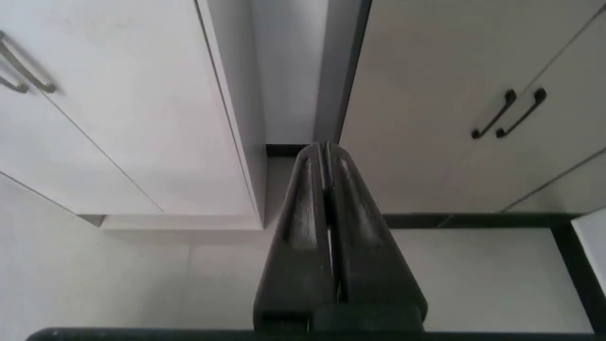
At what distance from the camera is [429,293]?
1092 millimetres

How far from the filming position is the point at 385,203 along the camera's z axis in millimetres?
966
